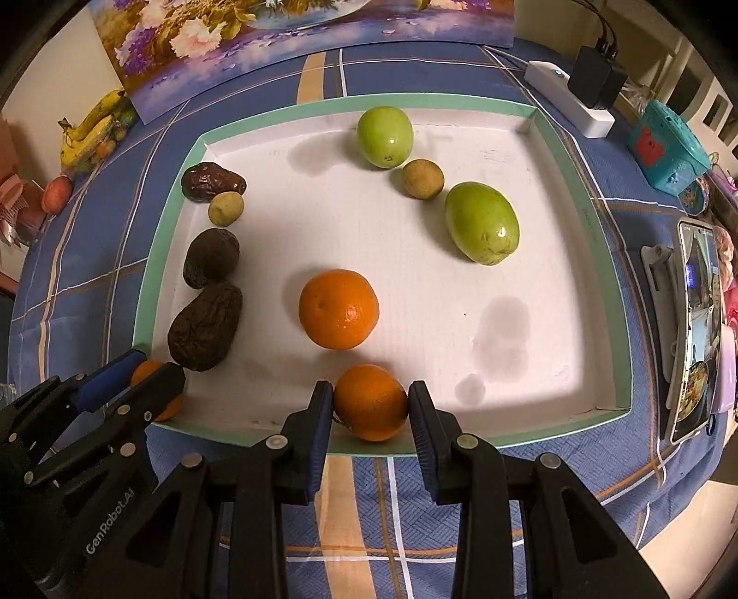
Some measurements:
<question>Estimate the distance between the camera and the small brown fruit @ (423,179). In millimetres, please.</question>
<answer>I'd estimate 150 millimetres.</answer>
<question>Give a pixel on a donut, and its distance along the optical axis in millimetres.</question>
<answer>This photo doesn't show any donut.</answer>
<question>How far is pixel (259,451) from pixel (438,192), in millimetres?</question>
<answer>Just about 162 millimetres.</answer>
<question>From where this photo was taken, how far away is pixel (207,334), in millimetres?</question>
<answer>Maybe 134 millimetres.</answer>
